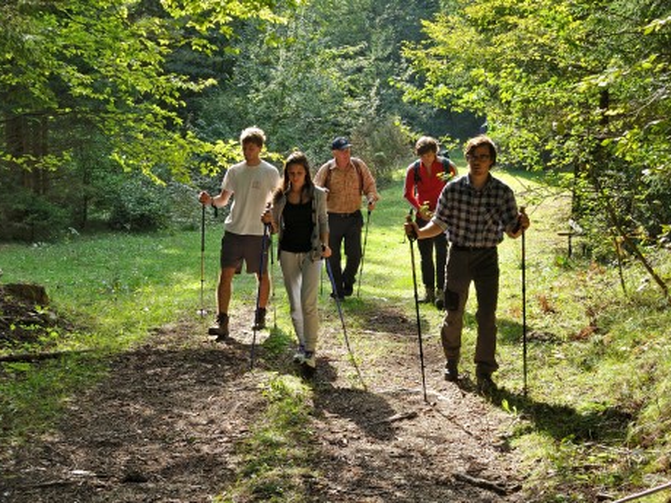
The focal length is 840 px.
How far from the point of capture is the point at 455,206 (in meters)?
7.26

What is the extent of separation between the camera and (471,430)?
21.1 feet

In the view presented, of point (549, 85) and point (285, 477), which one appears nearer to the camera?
point (285, 477)

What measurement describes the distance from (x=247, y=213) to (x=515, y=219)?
3.31 metres

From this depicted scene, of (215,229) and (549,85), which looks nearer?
(549,85)

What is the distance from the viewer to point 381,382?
26.1 ft

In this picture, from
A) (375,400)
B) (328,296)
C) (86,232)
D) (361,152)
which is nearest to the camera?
(375,400)

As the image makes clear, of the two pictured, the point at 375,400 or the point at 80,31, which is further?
the point at 80,31

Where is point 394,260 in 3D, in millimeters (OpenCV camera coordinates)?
(1208, 179, 17174)

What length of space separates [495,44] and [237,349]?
24.5 ft

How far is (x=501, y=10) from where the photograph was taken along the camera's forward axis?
12856 mm

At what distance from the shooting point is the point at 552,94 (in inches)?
407

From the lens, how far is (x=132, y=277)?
50.6ft

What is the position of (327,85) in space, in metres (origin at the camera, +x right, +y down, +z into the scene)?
(-0.32, -6.73, 34.09)

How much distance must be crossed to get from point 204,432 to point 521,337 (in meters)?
4.05

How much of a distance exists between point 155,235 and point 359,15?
110 ft

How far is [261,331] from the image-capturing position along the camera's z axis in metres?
9.94

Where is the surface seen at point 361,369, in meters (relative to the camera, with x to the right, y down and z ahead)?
(0.26, 1.18, 8.42)

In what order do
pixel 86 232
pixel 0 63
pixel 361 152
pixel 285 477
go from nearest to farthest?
pixel 285 477
pixel 0 63
pixel 86 232
pixel 361 152

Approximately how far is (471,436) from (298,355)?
88.9 inches

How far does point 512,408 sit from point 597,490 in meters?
1.76

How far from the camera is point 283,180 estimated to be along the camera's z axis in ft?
26.5

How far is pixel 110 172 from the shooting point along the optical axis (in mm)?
24512
